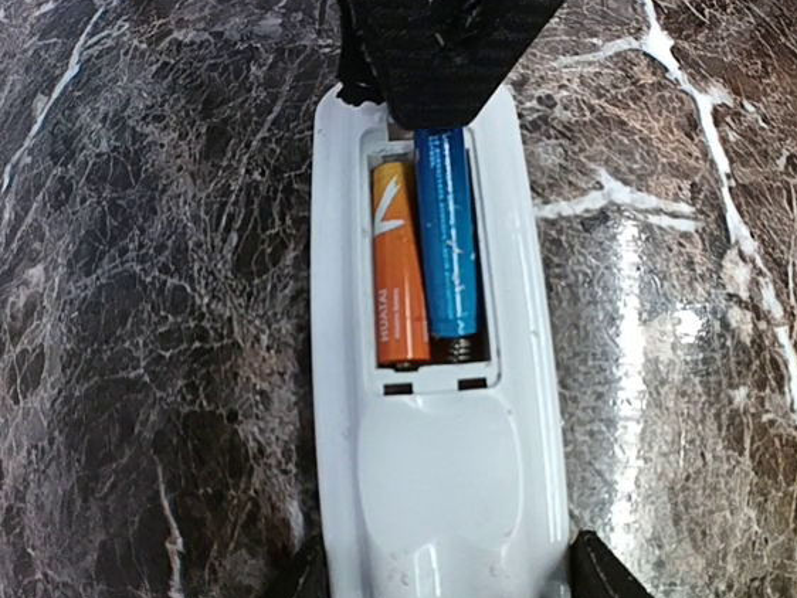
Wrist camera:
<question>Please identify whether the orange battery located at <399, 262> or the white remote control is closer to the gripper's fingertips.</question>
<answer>the white remote control</answer>
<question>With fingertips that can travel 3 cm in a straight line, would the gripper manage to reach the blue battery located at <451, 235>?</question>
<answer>no</answer>
